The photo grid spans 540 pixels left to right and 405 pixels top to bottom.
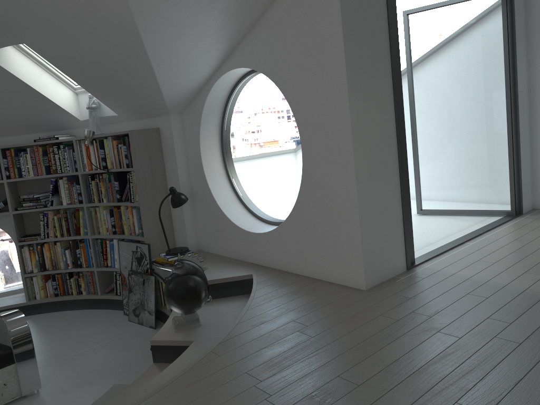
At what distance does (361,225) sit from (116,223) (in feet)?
10.3

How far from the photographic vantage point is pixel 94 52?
3.92 meters

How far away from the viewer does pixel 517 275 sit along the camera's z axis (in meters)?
3.33

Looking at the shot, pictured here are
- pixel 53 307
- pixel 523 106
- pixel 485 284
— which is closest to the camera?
pixel 485 284

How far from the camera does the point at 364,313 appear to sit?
9.75 feet

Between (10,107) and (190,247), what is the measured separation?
2580 mm

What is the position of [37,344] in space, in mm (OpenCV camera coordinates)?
(-2379, 1594, 4787)

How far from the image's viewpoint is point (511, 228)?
457 cm

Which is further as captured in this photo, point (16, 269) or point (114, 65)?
point (16, 269)

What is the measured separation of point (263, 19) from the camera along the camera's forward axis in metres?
3.69

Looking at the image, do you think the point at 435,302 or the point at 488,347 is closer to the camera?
the point at 488,347

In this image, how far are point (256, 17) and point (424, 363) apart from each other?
275cm

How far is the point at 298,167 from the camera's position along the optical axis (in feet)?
77.3

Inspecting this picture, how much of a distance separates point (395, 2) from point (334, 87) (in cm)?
90

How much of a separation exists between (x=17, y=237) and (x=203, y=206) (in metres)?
2.44

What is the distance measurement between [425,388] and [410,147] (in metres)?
4.80

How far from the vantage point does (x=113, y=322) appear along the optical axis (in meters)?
5.13

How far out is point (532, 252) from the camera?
3781 millimetres

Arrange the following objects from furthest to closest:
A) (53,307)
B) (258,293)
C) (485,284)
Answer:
1. (53,307)
2. (258,293)
3. (485,284)

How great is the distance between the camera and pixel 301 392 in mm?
2179

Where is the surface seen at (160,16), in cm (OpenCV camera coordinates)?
(-76, -119, 323)

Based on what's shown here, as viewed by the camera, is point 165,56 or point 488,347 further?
point 165,56

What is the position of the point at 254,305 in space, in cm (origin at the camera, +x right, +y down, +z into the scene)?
(-11, 83, 332)
